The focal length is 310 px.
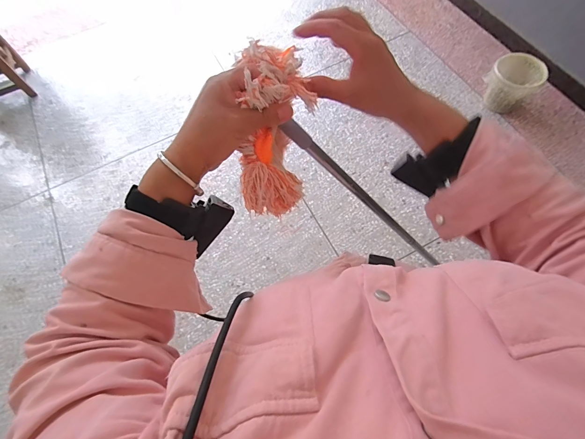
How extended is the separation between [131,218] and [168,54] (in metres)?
2.096

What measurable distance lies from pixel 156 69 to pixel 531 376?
2.256 metres

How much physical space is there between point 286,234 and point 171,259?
1.192 m

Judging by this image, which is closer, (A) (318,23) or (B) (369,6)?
(A) (318,23)

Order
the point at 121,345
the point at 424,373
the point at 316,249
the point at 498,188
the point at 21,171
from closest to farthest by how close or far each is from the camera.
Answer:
the point at 424,373, the point at 121,345, the point at 498,188, the point at 316,249, the point at 21,171

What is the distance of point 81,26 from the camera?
2204 mm

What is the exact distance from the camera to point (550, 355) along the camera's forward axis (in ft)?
0.537

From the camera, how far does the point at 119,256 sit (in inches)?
10.49

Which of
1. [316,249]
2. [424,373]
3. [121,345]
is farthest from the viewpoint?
[316,249]

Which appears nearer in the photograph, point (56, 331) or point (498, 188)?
point (56, 331)

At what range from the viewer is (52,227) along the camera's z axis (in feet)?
5.076

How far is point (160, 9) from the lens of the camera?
2184mm

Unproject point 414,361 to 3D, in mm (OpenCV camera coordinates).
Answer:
(67, 78, 172)

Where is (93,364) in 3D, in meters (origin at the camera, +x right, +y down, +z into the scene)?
(-0.145, 0.106, 0.229)

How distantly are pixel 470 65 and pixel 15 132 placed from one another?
2.636 m

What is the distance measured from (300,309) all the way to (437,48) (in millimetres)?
2221

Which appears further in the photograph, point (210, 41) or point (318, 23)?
point (210, 41)

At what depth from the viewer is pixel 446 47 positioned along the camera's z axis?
192.2 centimetres

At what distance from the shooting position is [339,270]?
37.8 centimetres

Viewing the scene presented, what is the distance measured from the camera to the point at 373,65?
1.032 feet

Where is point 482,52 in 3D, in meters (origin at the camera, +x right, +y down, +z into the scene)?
(1.144, -1.003, 1.890)

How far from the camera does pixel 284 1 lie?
7.099 ft

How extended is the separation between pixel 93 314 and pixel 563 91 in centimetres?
230.1
